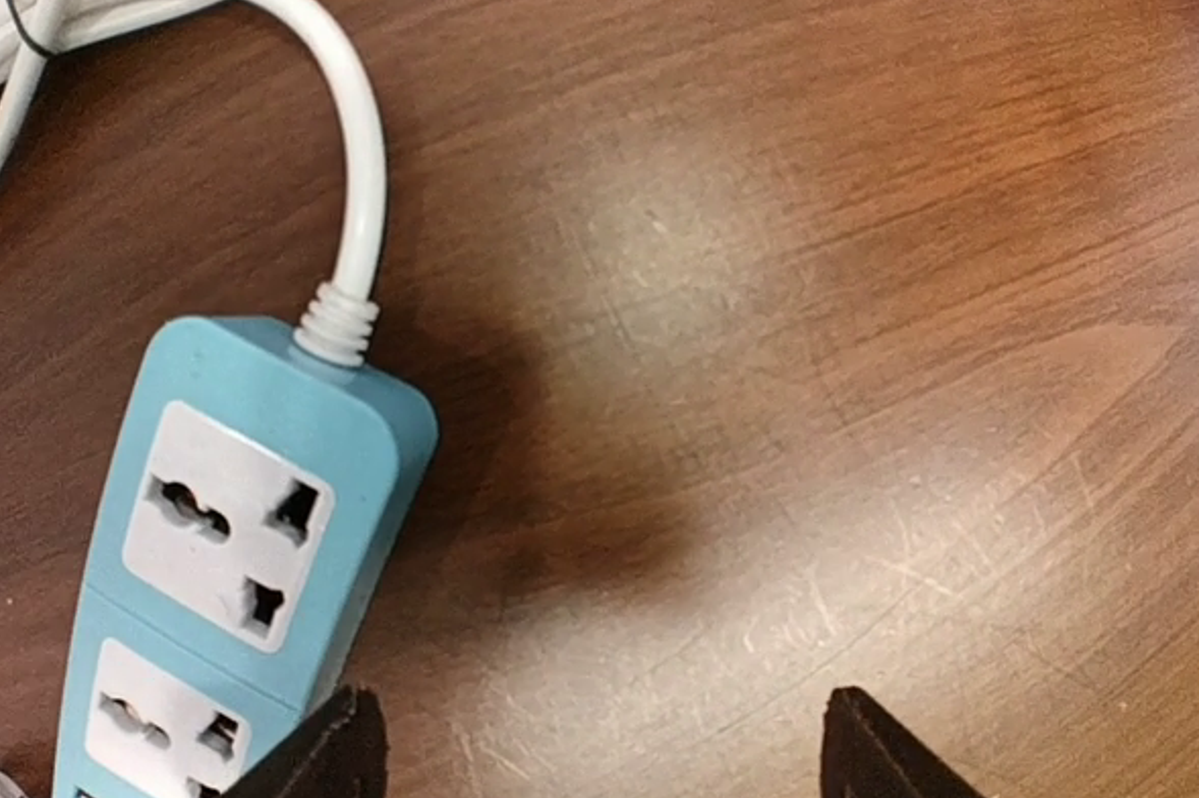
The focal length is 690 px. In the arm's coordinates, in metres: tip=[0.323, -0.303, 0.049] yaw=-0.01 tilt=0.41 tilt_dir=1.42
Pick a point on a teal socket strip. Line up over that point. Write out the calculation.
Teal socket strip: at (233, 556)
Going straight down, the gripper lands at: (590, 626)
Error right in the image ~ -0.060 m
Error up in the image ~ 0.022 m
Image right, in the arm's axes = (cos(yaw), sin(yaw)) = (cos(-0.01), sin(-0.01)) = (1.000, -0.010)
Image up, in the arm's axes = (-sin(yaw), cos(yaw)) = (0.010, 1.000)
Move = error right * image right + error up * image up = -0.060 * (1.000, -0.010) + 0.022 * (0.010, 1.000) = (-0.060, 0.023) m
Goal = tip + move = (0.323, -0.303) + (-0.060, 0.023) = (0.263, -0.280) m
Distance to move = sqrt((-0.060)**2 + 0.023**2) = 0.064 m
Already lined up (within 0.02 m)? 0.064 >= 0.02, so no
